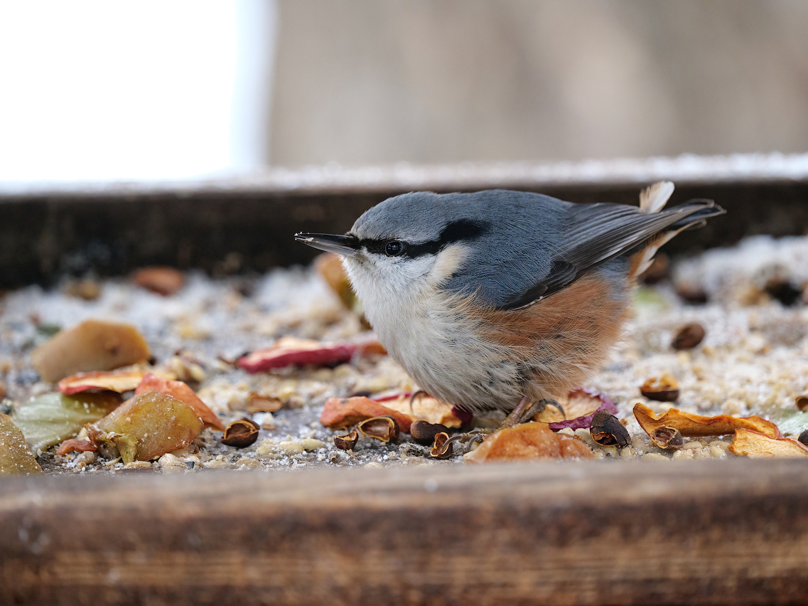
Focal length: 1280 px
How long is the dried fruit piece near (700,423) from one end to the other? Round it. 5 cm
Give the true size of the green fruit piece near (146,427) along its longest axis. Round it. 3 cm
